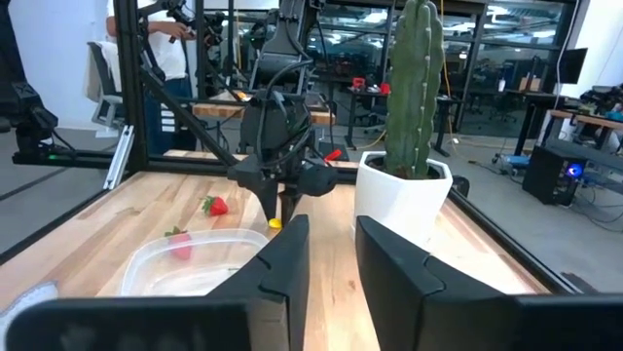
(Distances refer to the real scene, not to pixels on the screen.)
direct distance pixel (78,155)–pixel (574,99):
4.54 metres.
pixel (622,267) or pixel (574,99) in front:
Pixel (622,267).
farther from camera (pixel (252,249) vs pixel (589,107)):
Pixel (589,107).
lens-to-pixel (198,214) distance:
0.57 metres.
front-most of pixel (78,155), pixel (455,73):
Pixel (78,155).
d(pixel (589,107), pixel (252,249)):
4.33 metres.
